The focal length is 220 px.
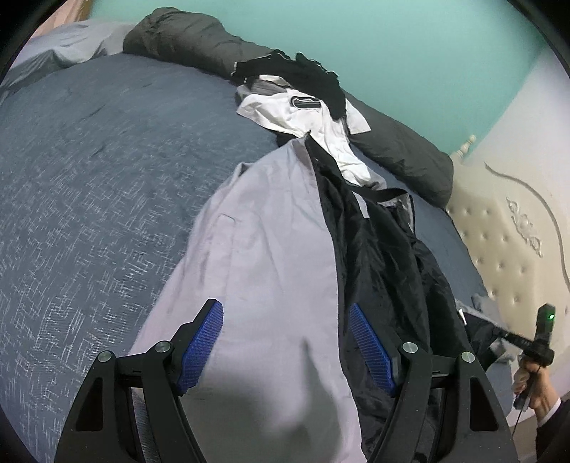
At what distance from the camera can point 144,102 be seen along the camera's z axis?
1.101ft

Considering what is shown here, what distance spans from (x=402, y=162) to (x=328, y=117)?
494 millimetres

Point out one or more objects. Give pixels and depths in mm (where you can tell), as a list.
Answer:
- jacket [270, 249]: 205 mm
- bed [89, 185]

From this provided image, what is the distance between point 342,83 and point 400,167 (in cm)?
54.2

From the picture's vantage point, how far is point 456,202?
3.368 feet

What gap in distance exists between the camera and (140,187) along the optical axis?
0.221m

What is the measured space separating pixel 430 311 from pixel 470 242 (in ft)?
3.210

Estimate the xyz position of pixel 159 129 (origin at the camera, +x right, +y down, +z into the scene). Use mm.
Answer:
(-225, -198, 306)

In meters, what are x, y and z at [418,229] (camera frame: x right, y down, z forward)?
(0.475, -0.041, 0.683)

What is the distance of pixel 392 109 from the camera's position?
38.76 inches

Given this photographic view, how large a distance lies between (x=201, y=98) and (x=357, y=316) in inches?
24.33

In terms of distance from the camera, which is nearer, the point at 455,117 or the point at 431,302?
the point at 431,302

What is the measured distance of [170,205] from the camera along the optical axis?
0.231m

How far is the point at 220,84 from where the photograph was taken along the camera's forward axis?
59.7 centimetres

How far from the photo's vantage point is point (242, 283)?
0.151 metres

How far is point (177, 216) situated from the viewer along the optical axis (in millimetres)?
229

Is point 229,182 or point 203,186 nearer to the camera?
point 229,182

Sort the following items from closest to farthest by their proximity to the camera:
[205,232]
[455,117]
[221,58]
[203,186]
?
[205,232] → [203,186] → [221,58] → [455,117]
